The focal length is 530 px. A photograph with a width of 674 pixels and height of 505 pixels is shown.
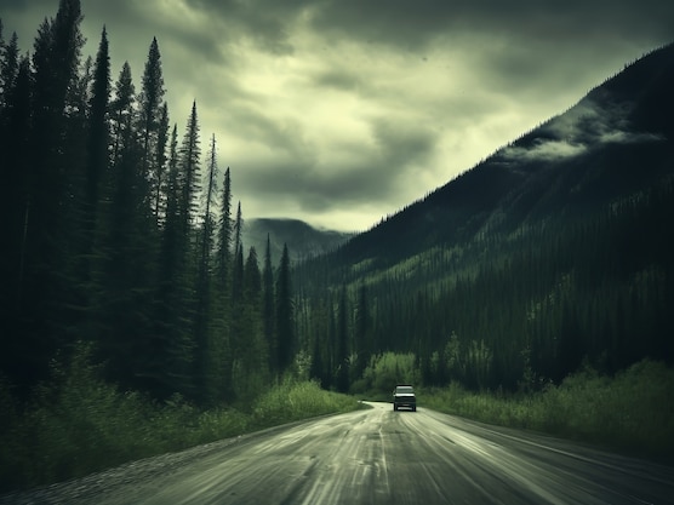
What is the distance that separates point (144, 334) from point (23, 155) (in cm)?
1206

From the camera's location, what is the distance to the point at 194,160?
149 feet

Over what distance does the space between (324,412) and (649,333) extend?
4288 cm

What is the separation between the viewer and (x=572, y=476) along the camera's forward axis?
10.1 metres

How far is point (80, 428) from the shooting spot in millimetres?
13277

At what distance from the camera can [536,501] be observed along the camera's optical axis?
7.70 metres

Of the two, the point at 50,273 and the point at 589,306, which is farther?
the point at 589,306

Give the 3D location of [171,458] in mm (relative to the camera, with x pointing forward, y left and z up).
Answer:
(13201, 4134, -5143)

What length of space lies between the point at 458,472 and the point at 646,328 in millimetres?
62174

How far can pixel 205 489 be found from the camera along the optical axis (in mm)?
8611

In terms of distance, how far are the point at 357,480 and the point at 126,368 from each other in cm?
2454

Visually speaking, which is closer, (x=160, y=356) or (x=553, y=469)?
(x=553, y=469)

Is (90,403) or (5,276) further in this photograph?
(5,276)

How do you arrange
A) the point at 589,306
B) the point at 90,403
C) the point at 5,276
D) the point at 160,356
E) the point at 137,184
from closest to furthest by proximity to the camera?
the point at 90,403 < the point at 5,276 < the point at 160,356 < the point at 137,184 < the point at 589,306

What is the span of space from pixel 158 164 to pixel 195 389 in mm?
18972

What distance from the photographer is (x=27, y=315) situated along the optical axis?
24549 millimetres

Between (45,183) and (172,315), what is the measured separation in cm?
1020

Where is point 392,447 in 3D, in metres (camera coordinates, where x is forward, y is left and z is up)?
(15.20, -1.57, -5.57)

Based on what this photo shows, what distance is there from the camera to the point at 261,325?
240 feet

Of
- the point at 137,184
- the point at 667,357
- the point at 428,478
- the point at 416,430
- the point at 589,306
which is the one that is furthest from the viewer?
the point at 589,306

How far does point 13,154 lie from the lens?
2886 centimetres

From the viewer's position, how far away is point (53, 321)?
25.9 meters

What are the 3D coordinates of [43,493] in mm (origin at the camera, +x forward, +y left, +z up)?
(8574, 4784, -3924)
